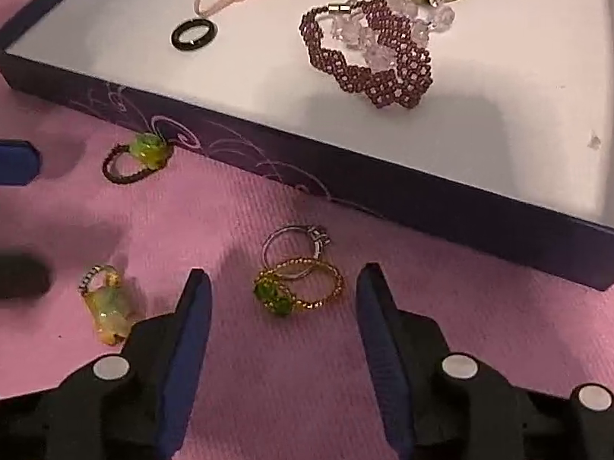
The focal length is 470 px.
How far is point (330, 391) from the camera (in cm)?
11.3
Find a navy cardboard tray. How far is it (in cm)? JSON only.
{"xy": [429, 180], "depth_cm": 11.5}
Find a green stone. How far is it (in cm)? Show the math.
Location: (275, 294)
Opposite edges: (258, 278), (290, 311)
Apparent size = √((290 - 258)² + (311 - 278)²) = 46 px
Physical size ≈ 1.3 cm
Depth = focal length · physical size / apparent size = 470 · 1.3 / 46 = 13.3 cm
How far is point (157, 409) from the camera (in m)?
0.068
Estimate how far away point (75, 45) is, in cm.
23.6
